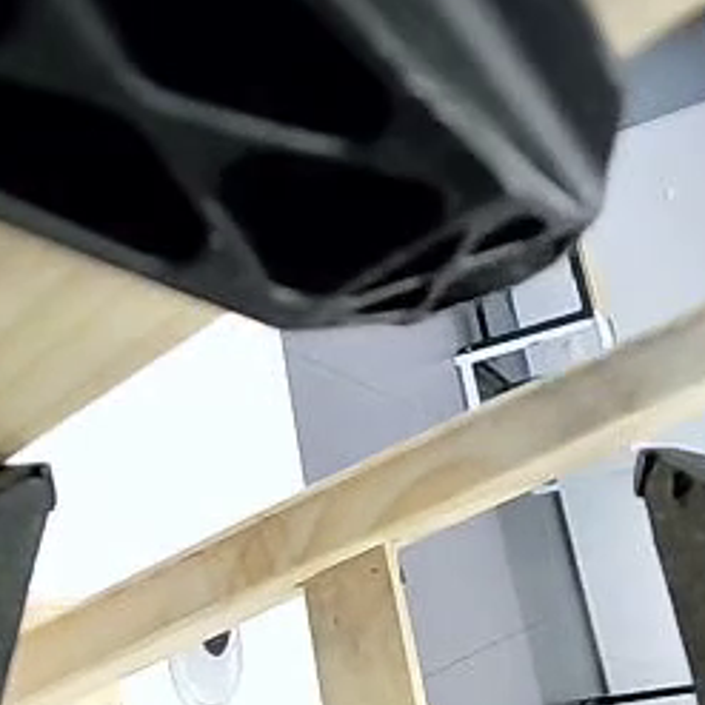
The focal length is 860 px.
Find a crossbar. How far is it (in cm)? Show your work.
Position in the image: (412, 489)
Edge pixels: (344, 471), (379, 546)
Size in the image = sqrt((379 - 344)**2 + (546 - 471)**2) = 83 px
Physical size ~ 1.4 cm
Depth = focal length * physical size / size in the image = 860 * 1.4 / 83 = 14.5 cm
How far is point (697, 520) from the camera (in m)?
0.09
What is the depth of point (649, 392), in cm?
13.2
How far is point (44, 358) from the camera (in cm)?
8.4
